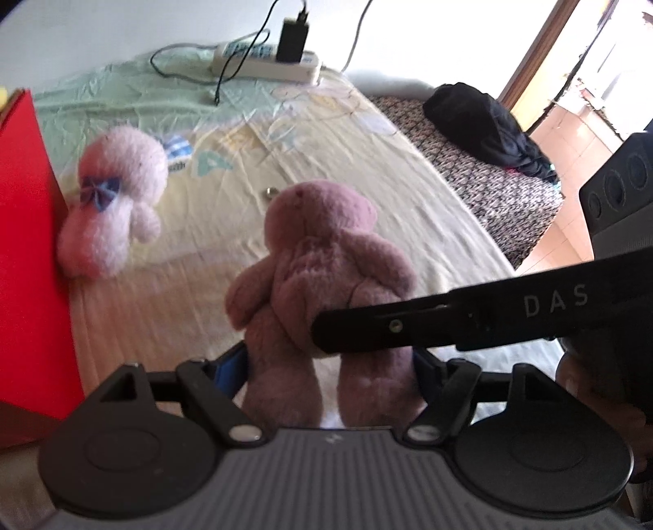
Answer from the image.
Question: Say whether the pale pink plush at <112, 212> sits closer to the lens than the power strip at <265, 61> does. Reply YES or NO.
Answer: YES.

Question: Say whether the patterned mattress at <489, 192> sits closer to the lens than the surface at <107, 115> does. Reply YES or NO.
Answer: NO.

Question: Say whether the surface at <335, 281> sits closer to the lens than the surface at <248, 211> does. Reply YES or NO.
Answer: YES.

Question: Say whether the surface at <489, 394> sits closer to the lens than the surface at <388, 35> does. Reply YES or NO.
Answer: YES.

Question: What's the range from the camera to the surface at <133, 356> in millimetres? No need to be exact. Leave out the unit.
Answer: 156

Question: How far off is the surface at <259, 281> from whoever took this picture in millimetres? No need to be exact. Leave out the unit.
Answer: 141

Question: Can you measure the pale pink plush at <112, 212> to the patterned mattress at <489, 192> in millimetres? No need to be exact. Leave out the unit.
Answer: 696

Question: What's the distance between the power strip at <265, 61> and the surface at <248, 211> in millimetres? No need to be exact. Leave out the unit.
Answer: 278

